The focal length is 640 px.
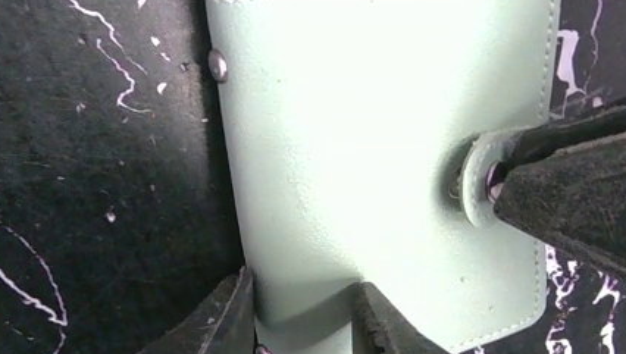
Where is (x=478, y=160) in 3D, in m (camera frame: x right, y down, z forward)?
(0.036, -0.003, 0.140)

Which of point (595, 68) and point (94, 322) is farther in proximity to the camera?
point (595, 68)

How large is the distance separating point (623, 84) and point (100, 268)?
151mm

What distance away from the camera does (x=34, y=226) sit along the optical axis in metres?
0.127

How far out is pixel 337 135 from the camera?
5.26 inches

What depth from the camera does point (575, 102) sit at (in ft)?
0.586

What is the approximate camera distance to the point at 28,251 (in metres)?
0.129

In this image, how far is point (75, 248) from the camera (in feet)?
0.435

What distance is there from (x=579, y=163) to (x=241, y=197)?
0.069 meters

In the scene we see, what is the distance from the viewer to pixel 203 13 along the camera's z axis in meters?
0.128

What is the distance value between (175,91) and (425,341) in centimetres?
7.0

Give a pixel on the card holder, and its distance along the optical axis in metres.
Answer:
(375, 105), 0.134 metres

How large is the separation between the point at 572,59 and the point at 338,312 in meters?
0.093

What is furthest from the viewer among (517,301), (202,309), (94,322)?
(517,301)

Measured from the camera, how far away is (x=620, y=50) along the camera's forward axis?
0.587 ft

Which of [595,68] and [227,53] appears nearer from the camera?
[227,53]

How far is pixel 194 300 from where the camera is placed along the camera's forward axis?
0.149 metres

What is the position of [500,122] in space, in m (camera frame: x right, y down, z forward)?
(0.043, -0.012, 0.146)
